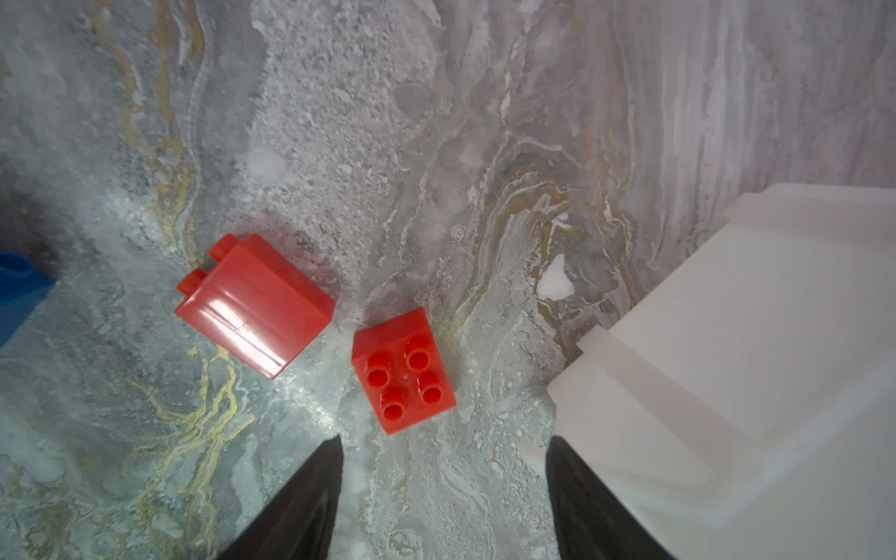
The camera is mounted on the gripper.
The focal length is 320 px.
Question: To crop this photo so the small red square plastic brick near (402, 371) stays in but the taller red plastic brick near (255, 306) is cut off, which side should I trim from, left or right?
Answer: left

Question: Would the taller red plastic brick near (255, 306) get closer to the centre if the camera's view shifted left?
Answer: yes

